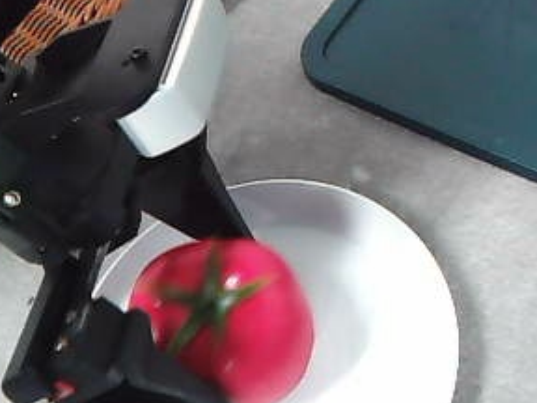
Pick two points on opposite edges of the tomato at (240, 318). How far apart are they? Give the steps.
Actual span ~ 7.9 cm
Edges: (166, 252), (303, 375)
Span in the image = sqrt((303 - 166)**2 + (375 - 252)**2) = 184 px
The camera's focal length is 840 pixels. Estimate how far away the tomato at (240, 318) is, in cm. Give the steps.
Distance = focal length * actual span / span in the image = 840 * 7.9 / 184 = 36.1 cm
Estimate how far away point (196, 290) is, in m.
0.345
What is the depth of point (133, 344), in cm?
30.4
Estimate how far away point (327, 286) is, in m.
0.404
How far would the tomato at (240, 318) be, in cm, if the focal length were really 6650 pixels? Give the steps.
Distance = focal length * actual span / span in the image = 6650 * 7.9 / 184 = 285.5 cm
